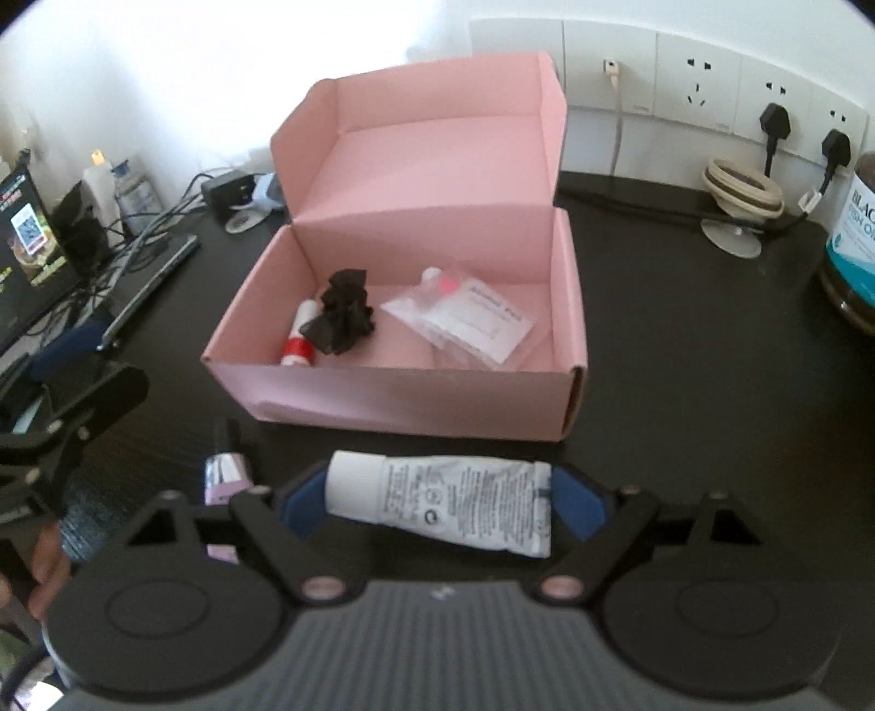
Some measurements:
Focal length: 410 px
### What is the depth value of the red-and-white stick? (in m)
Close to 0.218 metres.

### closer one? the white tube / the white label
Should be the white tube.

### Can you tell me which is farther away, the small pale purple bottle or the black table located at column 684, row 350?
The black table is further.

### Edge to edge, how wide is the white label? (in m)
I'd estimate 0.046 metres.

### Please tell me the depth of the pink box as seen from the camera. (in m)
It's 0.168 metres away.

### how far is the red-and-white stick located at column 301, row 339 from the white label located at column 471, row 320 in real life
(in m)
Around 0.094 metres.

